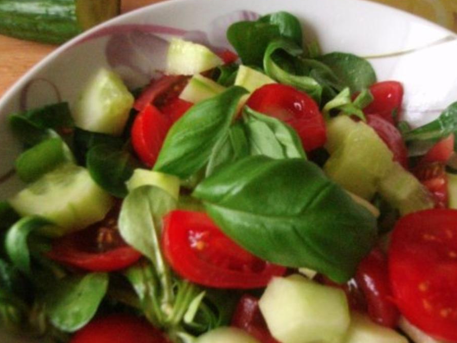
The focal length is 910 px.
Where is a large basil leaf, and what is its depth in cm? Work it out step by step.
Pixel: (288, 214)
Opposite edges: (202, 181), (369, 247)
Size in pixels = sqrt((369 - 202)^2 + (247 - 181)^2) = 180 px
Physical size ≈ 5.5 cm
Depth = focal length * physical size / size in pixels = 910 * 5.5 / 180 = 27.8 cm
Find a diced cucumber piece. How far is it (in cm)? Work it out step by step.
Pixel: (64, 198)
Opposite edges: (10, 198), (111, 200)
Size in pixels = sqrt((111 - 10)^2 + (200 - 198)^2) = 101 px
Physical size ≈ 3.6 cm
Depth = focal length * physical size / size in pixels = 910 * 3.6 / 101 = 32.4 cm
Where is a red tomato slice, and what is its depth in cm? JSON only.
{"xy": [453, 276], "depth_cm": 29.5}
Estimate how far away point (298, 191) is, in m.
0.276
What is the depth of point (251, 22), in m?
0.375
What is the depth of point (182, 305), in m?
0.310
